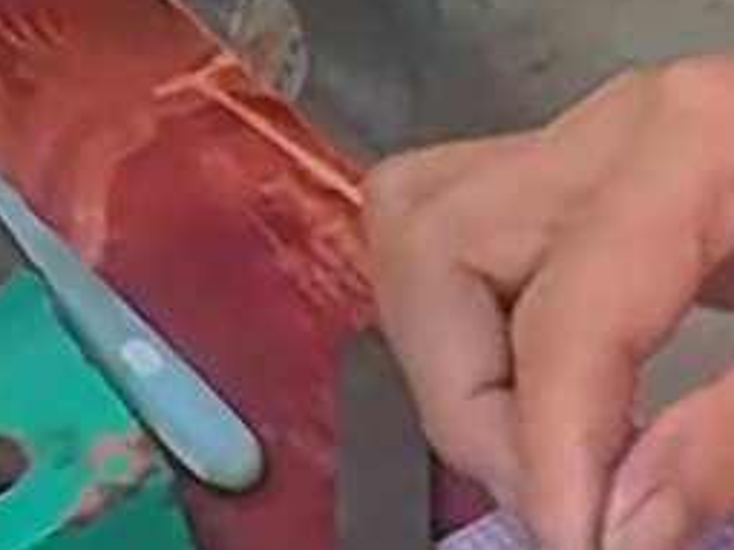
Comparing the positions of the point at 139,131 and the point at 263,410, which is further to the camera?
the point at 139,131

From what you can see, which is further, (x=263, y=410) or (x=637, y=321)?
(x=263, y=410)

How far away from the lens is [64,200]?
46.3 centimetres

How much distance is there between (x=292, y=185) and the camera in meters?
0.46

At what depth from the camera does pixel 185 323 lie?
1.396 feet

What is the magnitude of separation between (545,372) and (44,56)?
254 mm

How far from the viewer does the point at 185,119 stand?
482 millimetres

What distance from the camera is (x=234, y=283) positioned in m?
0.43

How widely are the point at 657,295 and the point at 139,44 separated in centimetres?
24.5

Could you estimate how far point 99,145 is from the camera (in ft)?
1.57

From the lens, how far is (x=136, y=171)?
0.47 metres

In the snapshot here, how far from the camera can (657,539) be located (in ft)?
0.95

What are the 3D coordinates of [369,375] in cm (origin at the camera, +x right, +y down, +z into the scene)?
(0.1, 2.0, 38.8)

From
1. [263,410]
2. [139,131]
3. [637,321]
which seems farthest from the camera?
[139,131]

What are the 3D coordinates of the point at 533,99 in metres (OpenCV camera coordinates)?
(0.155, -0.164, 1.832)

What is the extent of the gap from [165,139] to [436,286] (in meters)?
0.19

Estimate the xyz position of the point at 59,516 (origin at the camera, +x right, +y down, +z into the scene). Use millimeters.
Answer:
(-48, 38, 316)

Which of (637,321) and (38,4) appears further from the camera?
(38,4)

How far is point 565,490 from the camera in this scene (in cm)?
28.9

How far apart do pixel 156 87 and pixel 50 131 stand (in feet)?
0.09

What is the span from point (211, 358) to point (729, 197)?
15.1cm

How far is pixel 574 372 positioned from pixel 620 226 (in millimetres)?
24

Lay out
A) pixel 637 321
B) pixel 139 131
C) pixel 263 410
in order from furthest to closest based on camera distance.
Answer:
pixel 139 131 → pixel 263 410 → pixel 637 321
